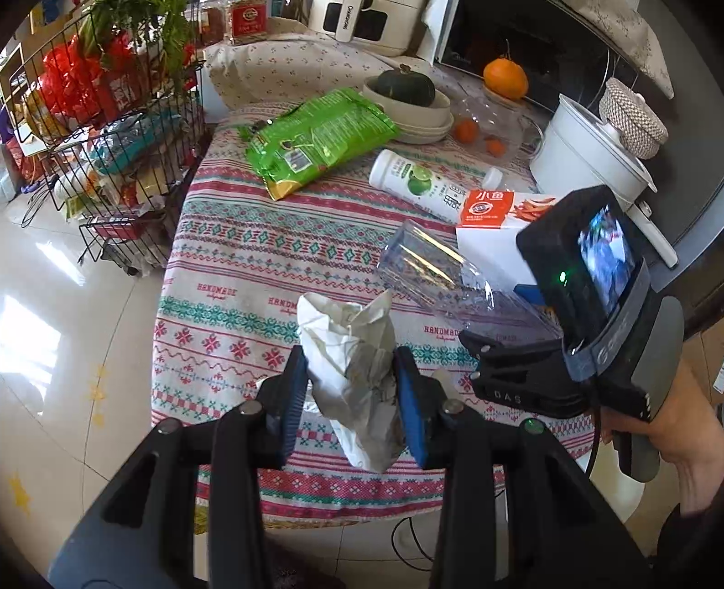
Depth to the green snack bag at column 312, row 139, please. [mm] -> 296 mm.
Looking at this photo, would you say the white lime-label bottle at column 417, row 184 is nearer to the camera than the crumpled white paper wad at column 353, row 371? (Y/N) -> N.
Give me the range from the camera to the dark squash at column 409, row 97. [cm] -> 34.6 cm.
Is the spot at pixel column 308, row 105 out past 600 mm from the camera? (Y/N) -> N.
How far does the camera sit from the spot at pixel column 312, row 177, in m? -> 0.299 m.
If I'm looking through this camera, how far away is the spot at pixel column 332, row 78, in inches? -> 16.6 in.
